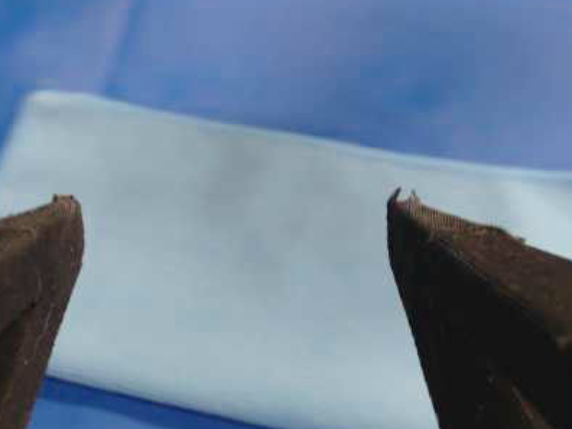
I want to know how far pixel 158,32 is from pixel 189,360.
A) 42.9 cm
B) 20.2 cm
B
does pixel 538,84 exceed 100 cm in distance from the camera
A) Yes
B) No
B
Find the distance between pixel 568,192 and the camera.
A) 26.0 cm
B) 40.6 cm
B
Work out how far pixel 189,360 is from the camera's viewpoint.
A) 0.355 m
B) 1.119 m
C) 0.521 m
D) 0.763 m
A
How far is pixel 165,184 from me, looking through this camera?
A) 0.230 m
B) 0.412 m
B
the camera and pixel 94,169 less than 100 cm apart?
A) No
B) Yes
B
